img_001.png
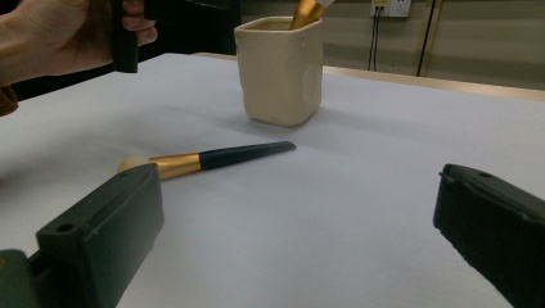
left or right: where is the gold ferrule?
left
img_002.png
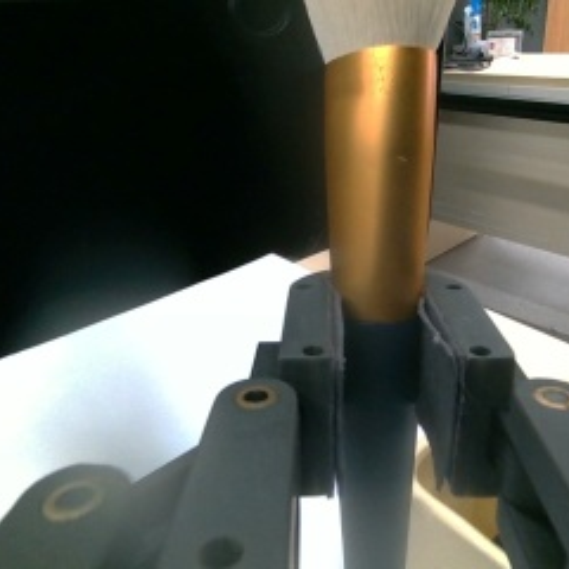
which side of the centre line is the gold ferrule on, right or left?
right
